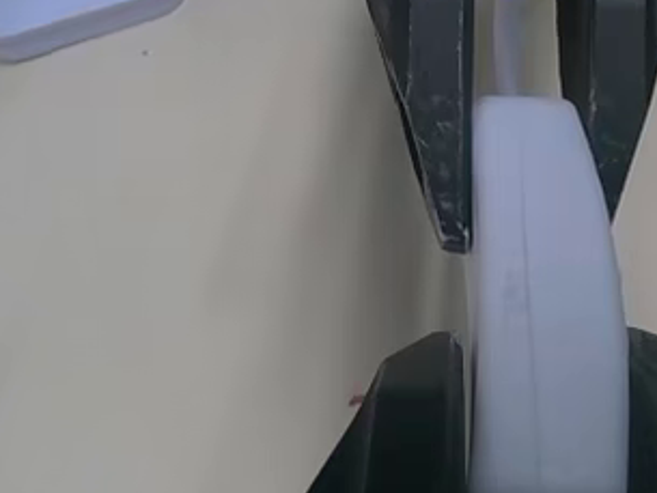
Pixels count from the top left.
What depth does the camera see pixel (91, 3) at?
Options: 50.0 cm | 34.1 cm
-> 34.1 cm
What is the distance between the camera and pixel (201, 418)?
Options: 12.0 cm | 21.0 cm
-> 21.0 cm
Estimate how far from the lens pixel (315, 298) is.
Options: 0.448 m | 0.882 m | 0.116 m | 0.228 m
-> 0.228 m
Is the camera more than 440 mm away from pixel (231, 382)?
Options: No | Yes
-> No
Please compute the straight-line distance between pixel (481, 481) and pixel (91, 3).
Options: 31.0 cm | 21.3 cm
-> 31.0 cm
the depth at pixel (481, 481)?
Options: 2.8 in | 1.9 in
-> 2.8 in
